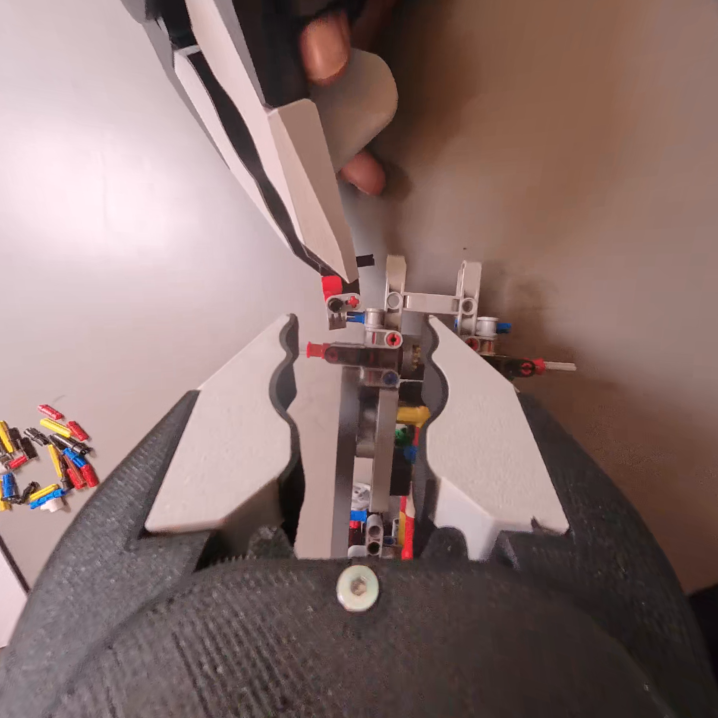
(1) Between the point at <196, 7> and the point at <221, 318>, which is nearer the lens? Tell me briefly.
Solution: Looks like the point at <196, 7>.
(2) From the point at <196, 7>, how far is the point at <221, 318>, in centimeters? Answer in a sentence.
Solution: They're about 13.6 cm apart.
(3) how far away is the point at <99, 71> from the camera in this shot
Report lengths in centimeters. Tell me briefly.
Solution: 18.9 cm, roughly.
